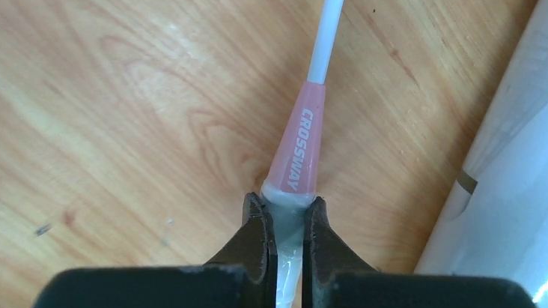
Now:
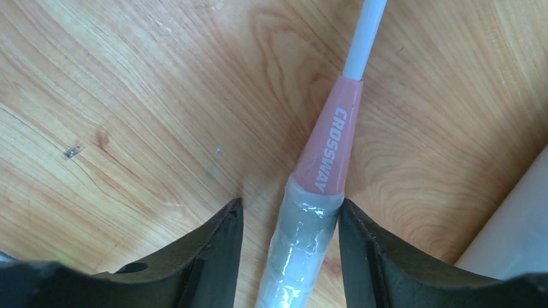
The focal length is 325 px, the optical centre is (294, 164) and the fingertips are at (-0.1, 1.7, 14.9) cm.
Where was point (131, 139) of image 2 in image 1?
[94, 216]
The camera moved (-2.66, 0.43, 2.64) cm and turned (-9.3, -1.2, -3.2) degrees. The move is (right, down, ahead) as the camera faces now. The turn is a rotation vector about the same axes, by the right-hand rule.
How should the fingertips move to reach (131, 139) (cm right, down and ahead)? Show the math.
In image 1: (94, 216)
Lens distortion: small
With the camera's turn undone = (94, 216) rotated by (9.3, 1.2, 3.2) degrees = (104, 152)
Shift in x = 104 − 131 = -27 px
Pixels from centre = 104 − 294 = -190 px
Depth = (focal length × move right − pixels from centre × move ahead) ÷ shift = (325 × (-2.66) − (-190) × 2.64) ÷ (-27) = (-864.5 − (-501.6)) ÷ (-27) = -362.9 ÷ (-27) = 13.4 cm
Right of the camera = (x − centre x) × depth ÷ focal length = (131 − 294) × 13.4 ÷ 325 = -6.7 cm
Down from the camera = (y − centre y) × depth ÷ focal length = (139 − 164) × 13.4 ÷ 325 = -1.0 cm
Offset = (right, down, depth) − fingertips = (-6.7, -1.0, 13.4) − (-0.1, 1.7, 14.9) = (-6.6, -2.7, -1.5) cm
Is that point where the fingertips would close? no
